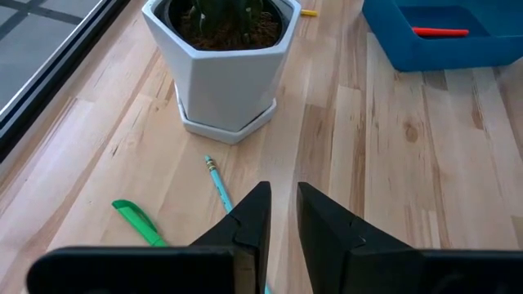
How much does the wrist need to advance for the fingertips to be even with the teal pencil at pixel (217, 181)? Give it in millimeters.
171 millimeters
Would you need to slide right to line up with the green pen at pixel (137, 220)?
no
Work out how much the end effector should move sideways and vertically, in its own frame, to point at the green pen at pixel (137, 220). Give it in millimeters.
137 millimeters to the left; 103 millimeters down
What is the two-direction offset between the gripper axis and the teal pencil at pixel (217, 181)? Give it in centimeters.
6.2 centimeters to the left; 8.1 centimeters down
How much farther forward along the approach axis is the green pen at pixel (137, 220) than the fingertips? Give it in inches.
5.0 inches
